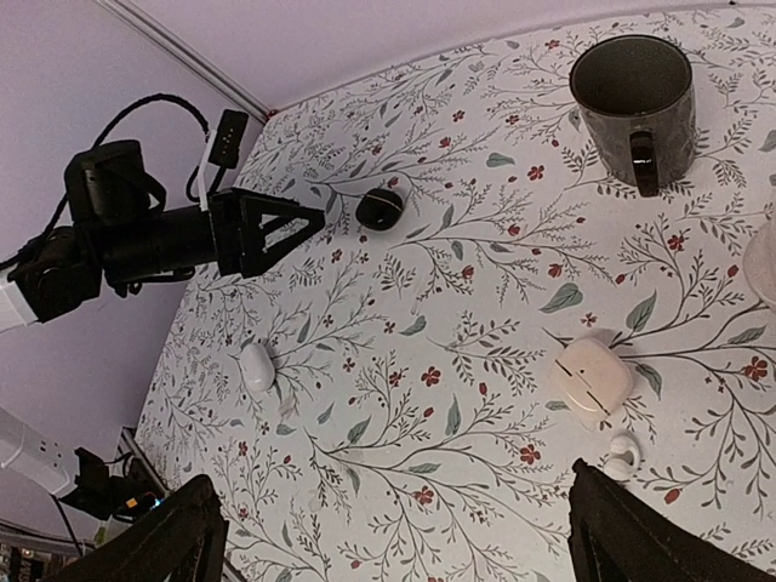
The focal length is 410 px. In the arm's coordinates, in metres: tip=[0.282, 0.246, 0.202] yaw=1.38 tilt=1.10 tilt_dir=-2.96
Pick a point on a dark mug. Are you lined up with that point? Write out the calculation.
Dark mug: at (632, 81)
Where the gripper would land if it went straight down: (571, 490)
Gap right in the picture ~ 0.136 m
Gap up in the picture ~ 0.260 m
Picture right, in the arm's axes = (cos(yaw), sin(yaw)) = (cos(1.38), sin(1.38)) = (0.190, 0.982)
Picture up, in the arm's axes = (-sin(yaw), cos(yaw)) = (-0.982, 0.190)
Move = gap right * picture right + gap up * picture up = 0.136 * (0.190, 0.982) + 0.260 * (-0.982, 0.190) = (-0.229, 0.183) m
Goal = tip + move = (0.282, 0.246) + (-0.229, 0.183) = (0.053, 0.429) m
Distance to move = sqrt((-0.229)**2 + 0.183**2) = 0.293 m
Lined up (within 0.02 m)? 0.293 >= 0.02, so no
